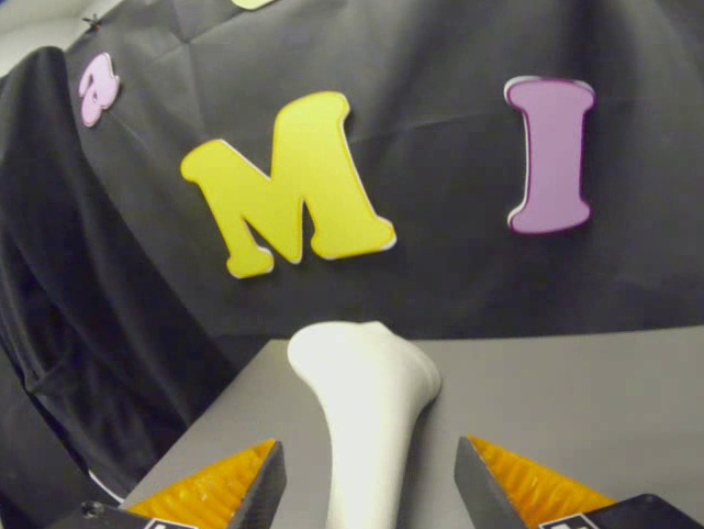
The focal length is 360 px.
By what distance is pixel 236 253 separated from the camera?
2.176 feet

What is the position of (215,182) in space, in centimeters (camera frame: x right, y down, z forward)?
(-24.7, -17.8, 61.1)

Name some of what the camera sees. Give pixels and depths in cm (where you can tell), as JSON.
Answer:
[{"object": "garment steamer", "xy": [362, 452]}, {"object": "grey counter", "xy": [626, 408], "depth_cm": 17.1}, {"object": "black garment", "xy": [44, 265]}]

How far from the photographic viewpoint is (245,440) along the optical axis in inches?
9.85

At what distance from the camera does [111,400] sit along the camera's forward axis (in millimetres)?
244

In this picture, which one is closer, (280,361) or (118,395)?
(118,395)

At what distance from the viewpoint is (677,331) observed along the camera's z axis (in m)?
0.224

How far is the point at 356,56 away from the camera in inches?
18.49

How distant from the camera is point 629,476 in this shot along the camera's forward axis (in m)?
0.121

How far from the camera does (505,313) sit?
0.604m

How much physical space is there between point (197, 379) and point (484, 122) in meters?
0.532

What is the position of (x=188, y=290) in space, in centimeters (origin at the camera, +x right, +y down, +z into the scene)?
(-36.6, 5.7, 74.6)

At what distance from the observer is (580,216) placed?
0.507m

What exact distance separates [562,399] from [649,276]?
0.485m

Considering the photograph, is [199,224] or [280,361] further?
[199,224]

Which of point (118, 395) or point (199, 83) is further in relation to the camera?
point (199, 83)

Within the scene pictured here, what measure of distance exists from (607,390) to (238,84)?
0.696m

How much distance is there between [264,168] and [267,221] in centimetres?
10.6
